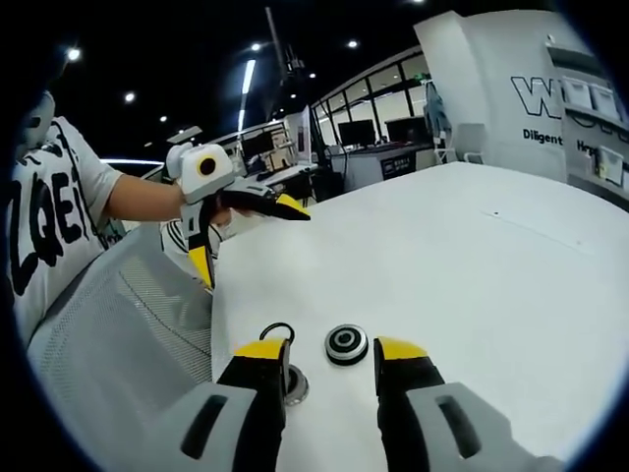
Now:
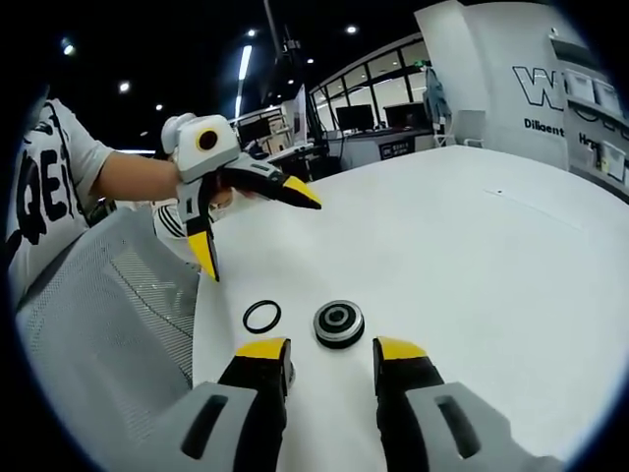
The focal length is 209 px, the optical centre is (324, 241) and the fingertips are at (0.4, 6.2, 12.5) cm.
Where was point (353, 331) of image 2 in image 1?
[359, 351]
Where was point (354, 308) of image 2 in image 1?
[359, 331]
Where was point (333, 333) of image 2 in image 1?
[342, 353]
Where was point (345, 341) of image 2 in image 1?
[352, 359]
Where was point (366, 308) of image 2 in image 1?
[370, 326]
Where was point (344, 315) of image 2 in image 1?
[351, 337]
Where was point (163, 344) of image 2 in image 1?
[181, 362]
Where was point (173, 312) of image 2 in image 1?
[181, 325]
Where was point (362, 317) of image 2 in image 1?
[366, 339]
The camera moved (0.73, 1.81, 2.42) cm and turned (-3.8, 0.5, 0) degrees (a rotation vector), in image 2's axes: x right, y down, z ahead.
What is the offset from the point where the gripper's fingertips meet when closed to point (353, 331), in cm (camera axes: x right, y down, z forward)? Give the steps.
Match in image 1: (359, 351)
Lens distortion: too large to triangulate
Depth ≈ 15.3 cm
Right of the camera ≈ 2.3 cm
Down from the camera ≈ 7.1 cm
Offset = (right, down, depth) − fingertips = (2.3, 7.1, 15.3) − (0.4, 6.2, 12.5) = (1.9, 0.9, 2.8) cm
If I closed now, would that point be between the fingertips? no
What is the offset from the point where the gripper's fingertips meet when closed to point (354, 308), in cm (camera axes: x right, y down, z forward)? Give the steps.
Match in image 1: (359, 331)
Lens distortion: small
With the camera's turn undone = (359, 331) rotated by (3.8, -0.5, 0) degrees = (356, 315)
Disparity in y = 315 − 308 = 7 px, too small to triangulate
Depth ≈ 16.9 cm
Right of the camera ≈ 2.5 cm
Down from the camera ≈ 5.6 cm
Offset = (right, down, depth) − fingertips = (2.5, 5.6, 16.9) − (0.4, 6.2, 12.5) = (2.1, -0.6, 4.4) cm
If I closed now, would that point be between the fingertips? no
